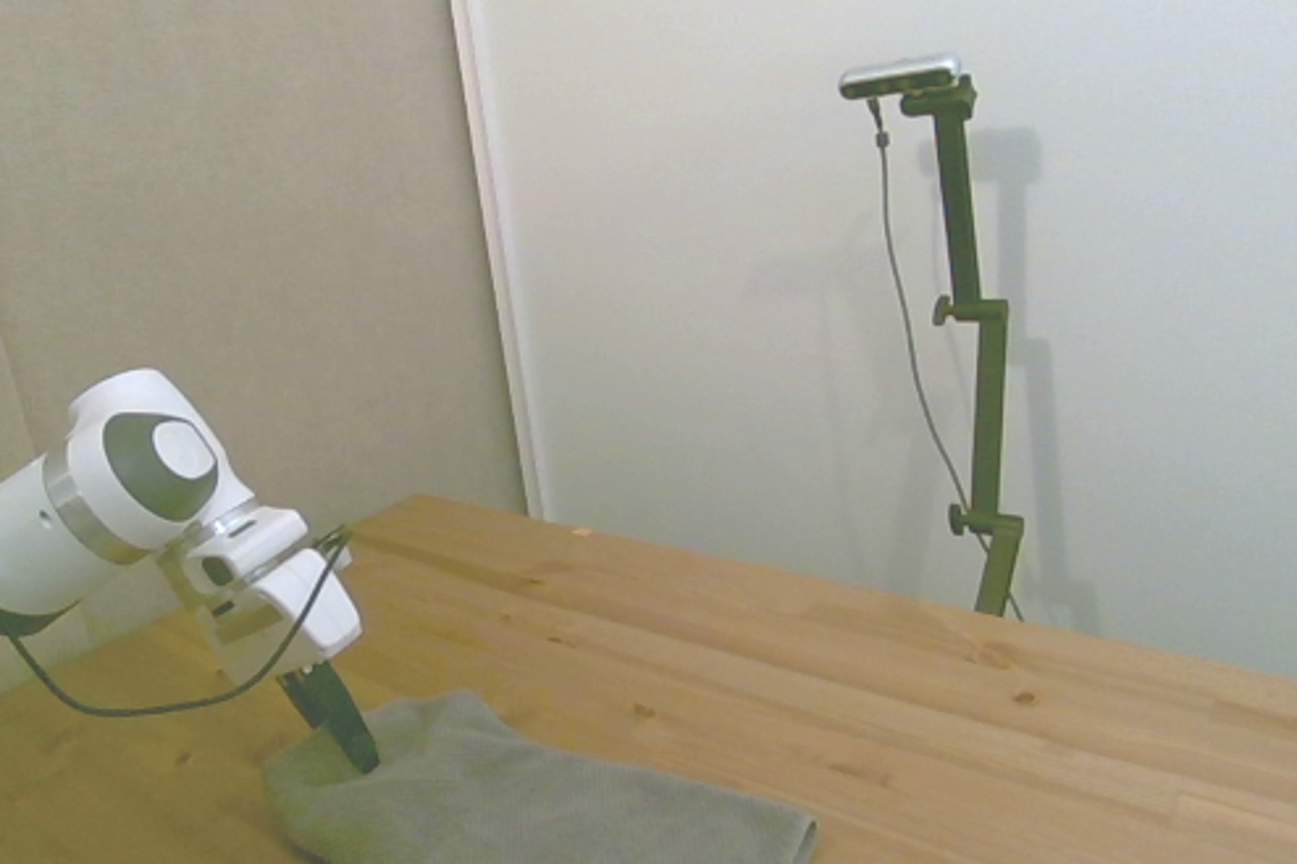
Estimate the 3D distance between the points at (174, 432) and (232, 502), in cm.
8.4
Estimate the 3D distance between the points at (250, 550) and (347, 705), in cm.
15.5
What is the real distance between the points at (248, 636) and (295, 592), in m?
0.107
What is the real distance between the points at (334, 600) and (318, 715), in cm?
13.0
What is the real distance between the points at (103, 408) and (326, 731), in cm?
29.8
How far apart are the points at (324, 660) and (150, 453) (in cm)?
21.4
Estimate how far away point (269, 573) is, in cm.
72.1
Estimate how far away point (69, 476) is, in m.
0.661
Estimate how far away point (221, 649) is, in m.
0.844
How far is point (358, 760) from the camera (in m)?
0.786
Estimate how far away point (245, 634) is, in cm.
79.5
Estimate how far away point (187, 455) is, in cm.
70.8
